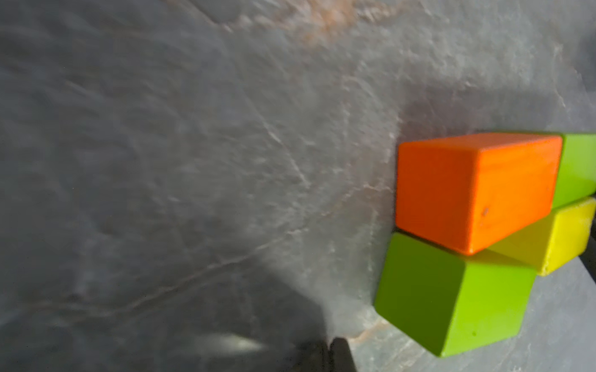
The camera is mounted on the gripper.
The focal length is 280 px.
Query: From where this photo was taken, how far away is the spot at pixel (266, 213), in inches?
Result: I'd estimate 3.1 in.
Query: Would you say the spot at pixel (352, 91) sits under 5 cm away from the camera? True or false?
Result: false
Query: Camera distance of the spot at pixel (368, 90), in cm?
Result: The spot at pixel (368, 90) sits about 8.8 cm away.
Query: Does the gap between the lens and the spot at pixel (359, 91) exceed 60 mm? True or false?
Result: true
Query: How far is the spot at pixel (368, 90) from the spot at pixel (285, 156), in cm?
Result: Just about 3.4 cm.
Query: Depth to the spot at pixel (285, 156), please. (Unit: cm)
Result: Close to 7.8 cm.
